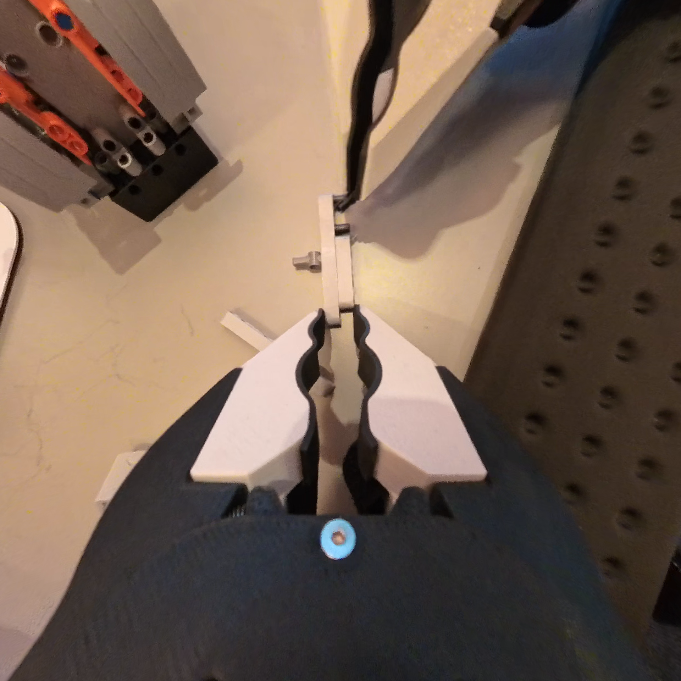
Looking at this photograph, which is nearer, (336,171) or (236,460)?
(236,460)

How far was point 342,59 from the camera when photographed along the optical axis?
9.8cm

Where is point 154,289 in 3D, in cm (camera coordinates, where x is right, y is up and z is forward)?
(-11.0, 3.0, 16.9)

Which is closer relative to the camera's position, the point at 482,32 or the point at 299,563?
the point at 299,563

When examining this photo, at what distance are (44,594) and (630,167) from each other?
371 millimetres

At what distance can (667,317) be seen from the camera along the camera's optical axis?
0.395ft

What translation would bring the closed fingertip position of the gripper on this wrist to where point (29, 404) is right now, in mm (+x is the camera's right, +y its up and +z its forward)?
(-187, -54, 20)

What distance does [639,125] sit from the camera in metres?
0.126

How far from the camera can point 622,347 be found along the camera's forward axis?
0.122m

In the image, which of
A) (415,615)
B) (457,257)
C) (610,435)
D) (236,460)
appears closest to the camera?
(415,615)

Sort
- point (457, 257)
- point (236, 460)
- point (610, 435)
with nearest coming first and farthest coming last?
1. point (236, 460)
2. point (610, 435)
3. point (457, 257)

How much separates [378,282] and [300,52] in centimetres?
14.6

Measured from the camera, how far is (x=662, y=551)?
11.5cm

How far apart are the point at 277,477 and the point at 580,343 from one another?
135 mm

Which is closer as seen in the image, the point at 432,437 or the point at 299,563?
the point at 299,563

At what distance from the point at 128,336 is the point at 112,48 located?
0.423 ft

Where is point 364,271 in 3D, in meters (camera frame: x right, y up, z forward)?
(0.013, 0.038, 0.157)

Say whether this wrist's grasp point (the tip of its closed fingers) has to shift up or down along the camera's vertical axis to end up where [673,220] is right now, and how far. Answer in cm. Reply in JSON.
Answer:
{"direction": "up", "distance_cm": 3.6}

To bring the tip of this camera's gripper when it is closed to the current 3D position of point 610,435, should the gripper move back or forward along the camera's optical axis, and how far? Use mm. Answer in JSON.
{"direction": "back", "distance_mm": 32}

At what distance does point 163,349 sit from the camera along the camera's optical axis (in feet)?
0.543

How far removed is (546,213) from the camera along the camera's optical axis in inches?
5.32

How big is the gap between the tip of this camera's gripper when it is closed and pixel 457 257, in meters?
0.068

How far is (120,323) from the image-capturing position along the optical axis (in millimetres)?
169

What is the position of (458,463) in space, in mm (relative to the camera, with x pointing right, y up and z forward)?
(27, -28, 65)

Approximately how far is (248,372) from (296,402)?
2.2 centimetres

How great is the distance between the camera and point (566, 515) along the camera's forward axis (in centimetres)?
5.6

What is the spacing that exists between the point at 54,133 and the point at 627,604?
30.5 centimetres
